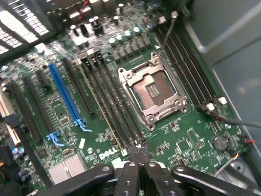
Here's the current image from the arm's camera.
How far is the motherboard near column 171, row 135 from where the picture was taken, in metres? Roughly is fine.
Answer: 0.23 metres
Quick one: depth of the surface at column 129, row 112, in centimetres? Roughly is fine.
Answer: 23 centimetres
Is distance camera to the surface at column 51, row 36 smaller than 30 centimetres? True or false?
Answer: True
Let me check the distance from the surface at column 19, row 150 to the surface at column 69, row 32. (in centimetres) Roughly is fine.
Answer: 19 centimetres
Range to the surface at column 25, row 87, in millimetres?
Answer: 232 millimetres
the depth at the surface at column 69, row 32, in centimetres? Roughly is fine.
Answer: 24 centimetres
